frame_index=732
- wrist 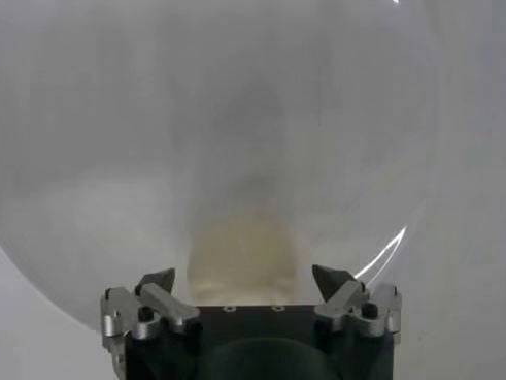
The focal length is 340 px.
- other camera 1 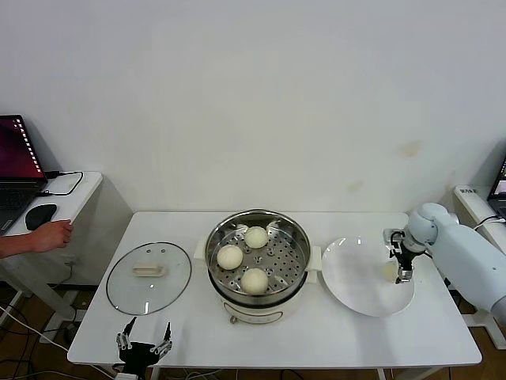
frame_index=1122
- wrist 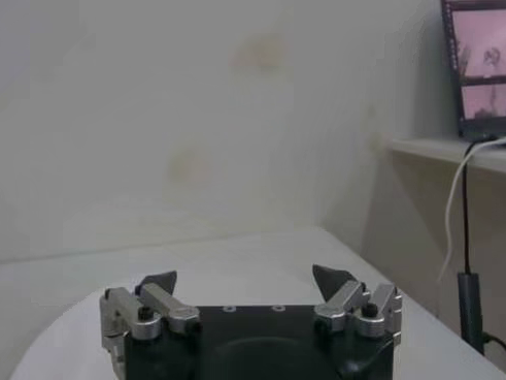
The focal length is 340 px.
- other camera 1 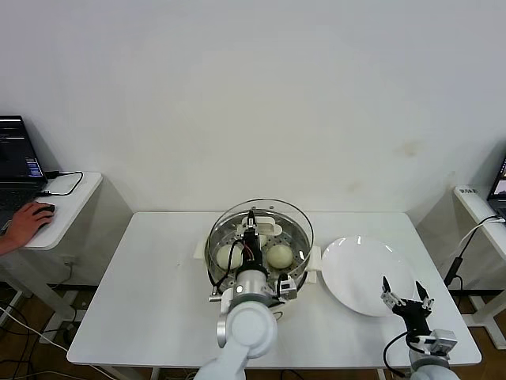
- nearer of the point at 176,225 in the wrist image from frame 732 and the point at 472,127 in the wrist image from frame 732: The point at 176,225 in the wrist image from frame 732
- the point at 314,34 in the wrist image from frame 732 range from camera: 24cm
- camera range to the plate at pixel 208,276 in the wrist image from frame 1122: 50cm
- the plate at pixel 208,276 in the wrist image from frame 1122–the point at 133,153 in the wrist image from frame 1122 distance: 25cm
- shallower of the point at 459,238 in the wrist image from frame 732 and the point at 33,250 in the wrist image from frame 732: The point at 33,250 in the wrist image from frame 732
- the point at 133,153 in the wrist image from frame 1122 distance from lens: 57cm
